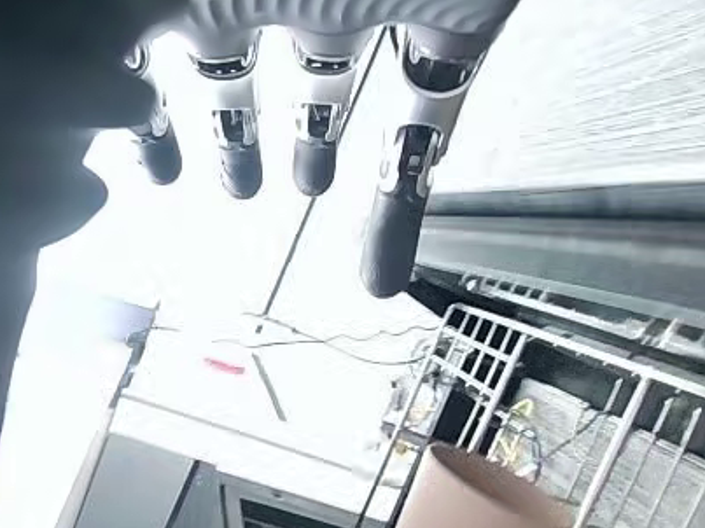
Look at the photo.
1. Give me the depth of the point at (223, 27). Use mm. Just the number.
86
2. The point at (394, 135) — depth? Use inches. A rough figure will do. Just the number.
6
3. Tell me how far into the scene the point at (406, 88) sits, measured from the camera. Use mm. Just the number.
132
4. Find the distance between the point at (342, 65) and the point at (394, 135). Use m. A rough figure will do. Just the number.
0.02
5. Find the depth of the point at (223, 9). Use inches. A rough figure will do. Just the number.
3
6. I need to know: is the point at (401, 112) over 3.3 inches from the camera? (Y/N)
Y.
